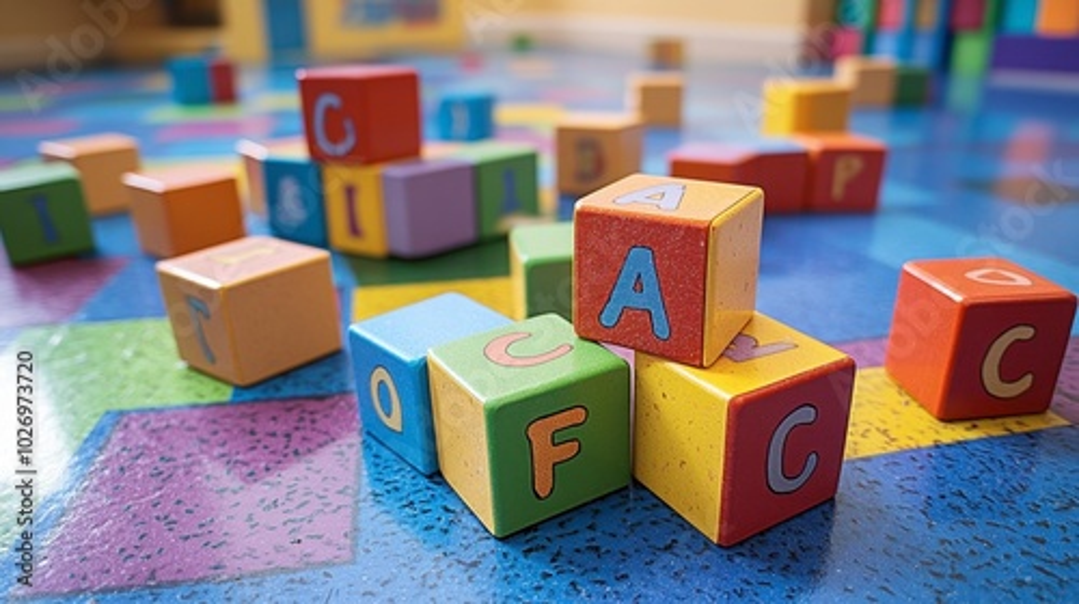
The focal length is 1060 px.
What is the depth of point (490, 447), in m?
0.27
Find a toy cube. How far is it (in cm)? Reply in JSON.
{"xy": [743, 430], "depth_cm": 26.1}
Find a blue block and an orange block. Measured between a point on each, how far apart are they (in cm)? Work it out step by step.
Blue block: pixel (408, 369), depth ≈ 29.0 cm
Orange block: pixel (251, 307), depth ≈ 34.5 cm
Difference in the image plane ≈ 6.0 cm
Depth difference = 34.5 - 29.0 = 5.5 cm
Distance = sqrt(difference in the image plane^2 + depth difference^2) = sqrt(6.0^2 + 5.5^2) = 8.1 cm
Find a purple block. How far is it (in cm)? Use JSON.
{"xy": [430, 208], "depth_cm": 46.7}
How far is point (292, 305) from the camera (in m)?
0.35
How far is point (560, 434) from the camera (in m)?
0.28
